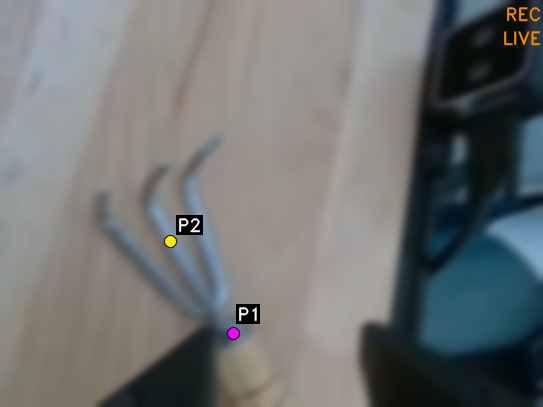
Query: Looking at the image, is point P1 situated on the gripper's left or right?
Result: Left
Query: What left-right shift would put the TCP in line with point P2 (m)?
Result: Left by 0.034 m
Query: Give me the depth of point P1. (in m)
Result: 0.148 m
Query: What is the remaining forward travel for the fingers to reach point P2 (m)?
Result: 0.049 m
